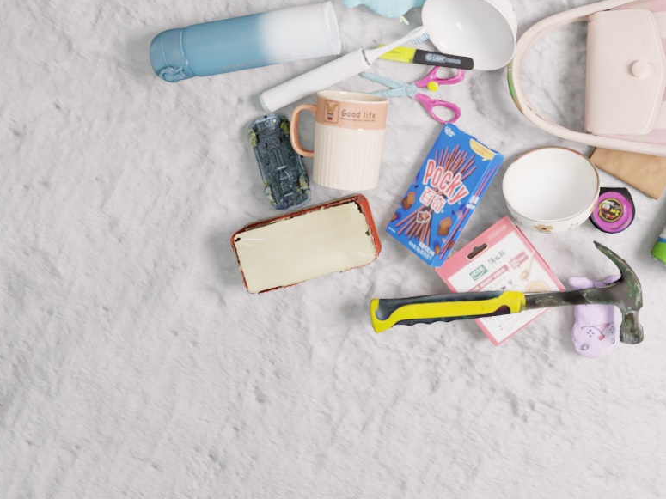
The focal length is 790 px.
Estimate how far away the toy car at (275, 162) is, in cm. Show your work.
Opposite edges: (266, 115), (293, 208)
True span parallel to the image plane ≈ 12.0 cm
Span in the image = √((293 - 266)² + (208 - 115)²) = 97 px
Distance from the camera = focal length · true span / span in the image = 790 · 12.0 / 97 = 97.7 cm
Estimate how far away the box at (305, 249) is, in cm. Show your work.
Opposite edges: (237, 264), (374, 225)
True span parallel to the image plane ≈ 17.4 cm
Span in the image = √((374 - 237)² + (264 - 225)²) = 142 px
Distance from the camera = focal length · true span / span in the image = 790 · 17.4 / 142 = 96.8 cm
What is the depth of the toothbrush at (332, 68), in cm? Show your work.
Opposite edges: (260, 105), (426, 31)
True span parallel to the image plane ≈ 21.6 cm
Span in the image = √((426 - 260)² + (105 - 31)²) = 182 px
Distance from the camera = focal length · true span / span in the image = 790 · 21.6 / 182 = 93.8 cm
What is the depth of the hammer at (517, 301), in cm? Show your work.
Opposite edges: (370, 301), (639, 312)
True span parallel to the image plane ≈ 32.1 cm
Span in the image = √((639 - 370)² + (312 - 301)²) = 269 px
Distance from the camera = focal length · true span / span in the image = 790 · 32.1 / 269 = 94.3 cm
